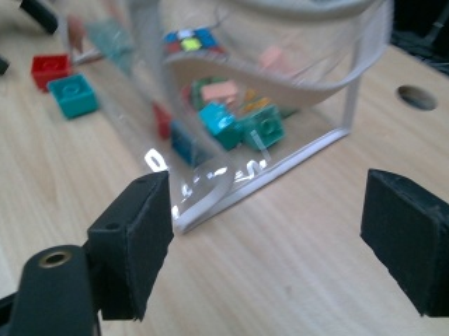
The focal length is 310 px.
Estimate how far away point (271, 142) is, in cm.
28.1
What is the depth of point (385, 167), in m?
0.29
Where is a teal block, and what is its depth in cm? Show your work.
Pixel: (70, 88)
Endpoints: (67, 77), (79, 116)
Apparent span = √((79 − 67)² + (116 − 77)²) = 41 px
True span ≈ 3.9 cm
Depth = focal length × true span / apparent span = 310 × 3.9 / 41 = 29.5 cm
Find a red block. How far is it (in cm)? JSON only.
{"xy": [49, 69], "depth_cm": 29.3}
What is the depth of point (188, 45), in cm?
27.9
